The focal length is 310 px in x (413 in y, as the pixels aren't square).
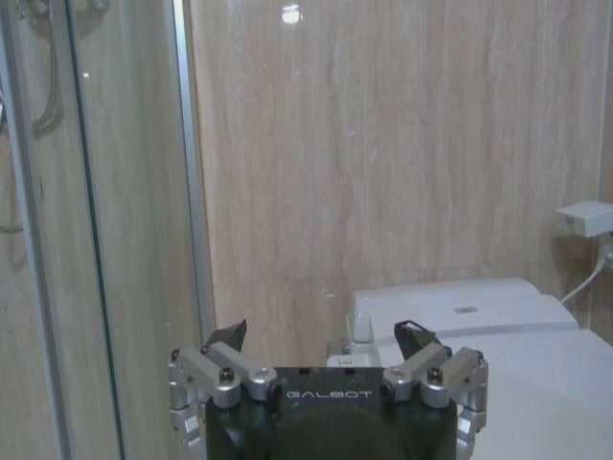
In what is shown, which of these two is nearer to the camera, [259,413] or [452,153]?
[259,413]

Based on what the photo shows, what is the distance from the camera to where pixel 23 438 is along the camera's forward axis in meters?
0.89

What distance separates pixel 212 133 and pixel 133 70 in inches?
7.87

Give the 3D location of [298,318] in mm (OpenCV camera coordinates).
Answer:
(-29, 170, 860)

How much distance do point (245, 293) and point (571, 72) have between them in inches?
37.12

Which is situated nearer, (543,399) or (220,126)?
(543,399)

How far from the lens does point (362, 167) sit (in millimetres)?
813

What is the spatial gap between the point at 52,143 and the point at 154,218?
1.060 ft

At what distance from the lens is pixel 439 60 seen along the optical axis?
77.9cm

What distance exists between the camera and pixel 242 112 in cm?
80.8

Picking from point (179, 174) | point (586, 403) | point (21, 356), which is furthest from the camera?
point (21, 356)

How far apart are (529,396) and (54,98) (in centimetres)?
110.0

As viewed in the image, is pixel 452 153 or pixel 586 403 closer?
pixel 586 403

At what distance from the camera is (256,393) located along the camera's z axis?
13.4 cm

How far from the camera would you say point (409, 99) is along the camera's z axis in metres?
0.79

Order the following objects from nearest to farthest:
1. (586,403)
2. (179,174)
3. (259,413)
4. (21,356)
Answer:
(259,413), (586,403), (179,174), (21,356)

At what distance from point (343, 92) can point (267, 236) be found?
13.43 inches

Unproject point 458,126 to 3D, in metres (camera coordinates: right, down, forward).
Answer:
(0.385, -0.213, 0.798)

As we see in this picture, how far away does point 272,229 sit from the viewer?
0.83 meters

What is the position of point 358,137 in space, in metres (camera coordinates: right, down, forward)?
(0.128, -0.191, 0.804)

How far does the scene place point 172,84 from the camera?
0.76 meters

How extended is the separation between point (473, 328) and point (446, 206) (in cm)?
32.5

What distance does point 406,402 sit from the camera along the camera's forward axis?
0.435 ft
